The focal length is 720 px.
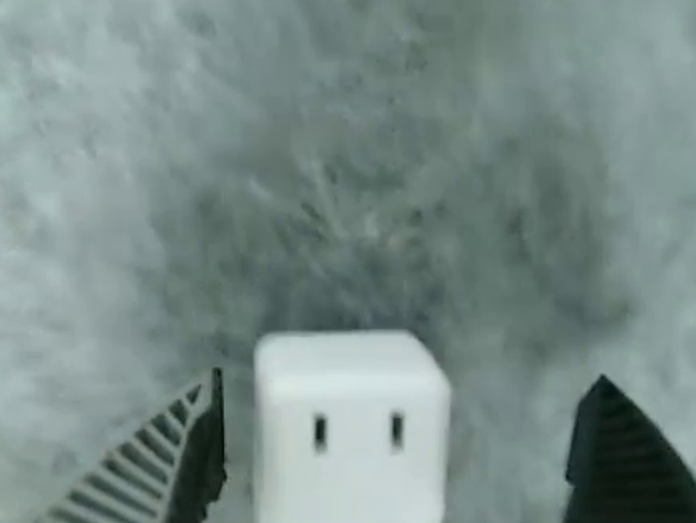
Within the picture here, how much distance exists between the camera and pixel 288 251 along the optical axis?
110mm

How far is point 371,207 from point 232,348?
0.03 meters

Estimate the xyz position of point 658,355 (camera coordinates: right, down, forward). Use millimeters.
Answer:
(50, 15, 122)

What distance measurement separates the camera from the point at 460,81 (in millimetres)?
103

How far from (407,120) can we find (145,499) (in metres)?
0.06

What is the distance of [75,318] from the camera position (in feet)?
0.36

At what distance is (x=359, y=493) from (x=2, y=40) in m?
0.08

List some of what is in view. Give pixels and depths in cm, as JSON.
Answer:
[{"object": "white outlet block", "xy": [350, 479], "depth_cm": 9.6}]

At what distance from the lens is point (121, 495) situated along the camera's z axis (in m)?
0.09

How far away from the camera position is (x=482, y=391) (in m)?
0.12

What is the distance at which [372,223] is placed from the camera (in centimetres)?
11.0

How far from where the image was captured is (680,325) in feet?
0.40

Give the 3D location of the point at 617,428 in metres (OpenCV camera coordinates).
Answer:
(0.036, 0.023, 0.102)

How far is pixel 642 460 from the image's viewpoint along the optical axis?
94 millimetres
